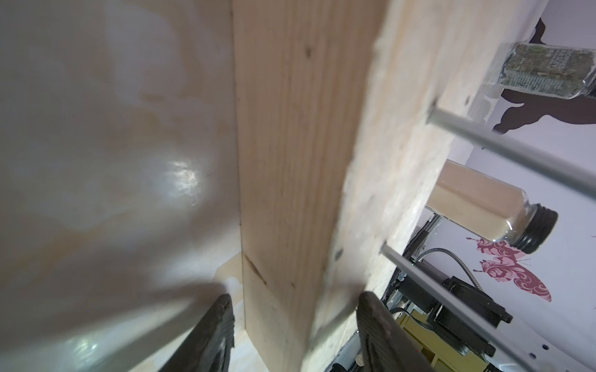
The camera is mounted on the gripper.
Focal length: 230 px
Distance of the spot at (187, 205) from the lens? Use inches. Roughly 2.6 inches
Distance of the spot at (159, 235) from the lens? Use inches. Roughly 2.5 inches
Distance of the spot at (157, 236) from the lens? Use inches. Roughly 2.5 inches
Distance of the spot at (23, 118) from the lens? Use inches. Roughly 1.5 inches
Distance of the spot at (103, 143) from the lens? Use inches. Roughly 1.8 inches
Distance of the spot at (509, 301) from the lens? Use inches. Roughly 24.5 inches
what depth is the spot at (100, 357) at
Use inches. Roughly 2.7 inches
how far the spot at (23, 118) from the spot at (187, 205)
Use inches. Roughly 1.4 inches
